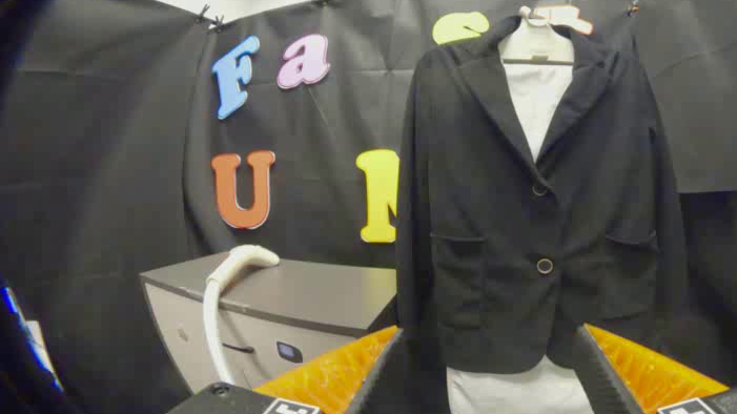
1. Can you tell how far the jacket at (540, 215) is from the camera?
43.0 centimetres
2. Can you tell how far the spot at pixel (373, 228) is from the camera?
102.7 centimetres
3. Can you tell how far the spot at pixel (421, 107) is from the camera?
53.4 centimetres
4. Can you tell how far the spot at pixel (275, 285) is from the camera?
62.8 centimetres
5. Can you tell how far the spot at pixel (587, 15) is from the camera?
78.0 centimetres
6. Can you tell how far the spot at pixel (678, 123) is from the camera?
54.4 centimetres
